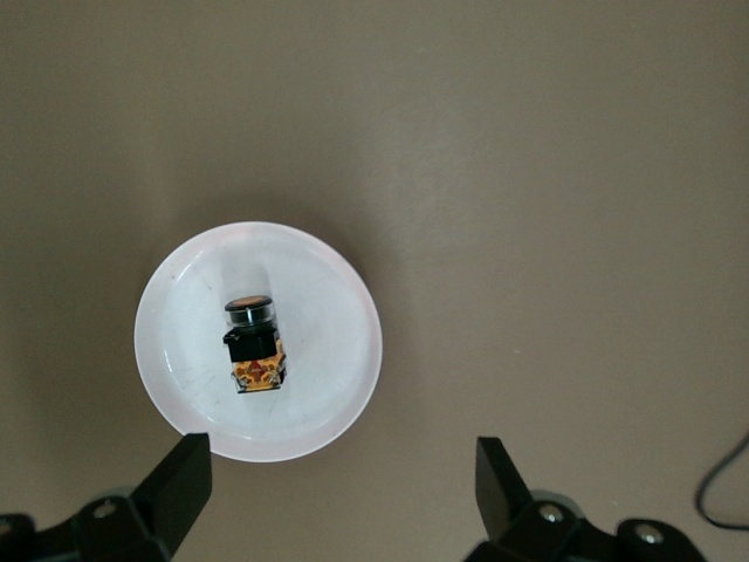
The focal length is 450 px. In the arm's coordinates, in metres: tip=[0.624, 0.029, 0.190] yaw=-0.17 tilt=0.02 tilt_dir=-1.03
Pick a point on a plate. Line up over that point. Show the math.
Plate: at (325, 313)
Spot straight below the gripper: (358, 329)
Gap right in the image ≈ -0.026 m
Gap up in the image ≈ 0.013 m
Image right, in the arm's axes = (cos(yaw), sin(yaw)) = (cos(-0.17), sin(-0.17)) = (0.986, -0.169)
Image up, in the arm's axes = (-sin(yaw), cos(yaw)) = (0.169, 0.986)
Move = gap right * image right + gap up * image up = -0.026 * (0.986, -0.169) + 0.013 * (0.169, 0.986) = (-0.023, 0.017) m
Goal = tip + move = (0.624, 0.029) + (-0.023, 0.017) = (0.601, 0.046) m
Length of the move = sqrt((-0.023)^2 + 0.017^2) = 0.029 m
Lined up already (within 0.02 m)? 0.029 >= 0.02, so no
